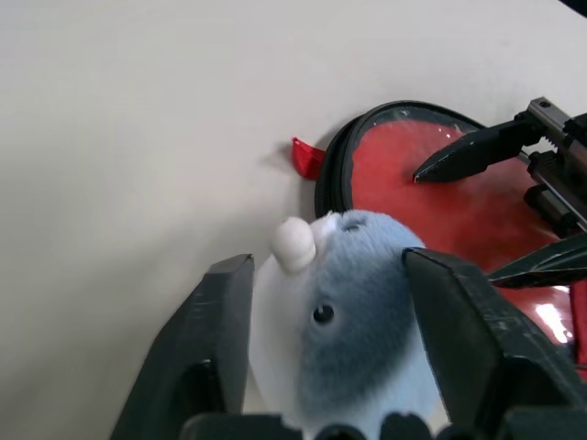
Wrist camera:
From the viewpoint of this photo, the spot at (541, 255) is 0.14 m away.
From the viewpoint of this photo, the spot at (544, 319) is 0.20 m away.
From the viewpoint of this photo, the spot at (460, 126) is 0.26 m away.
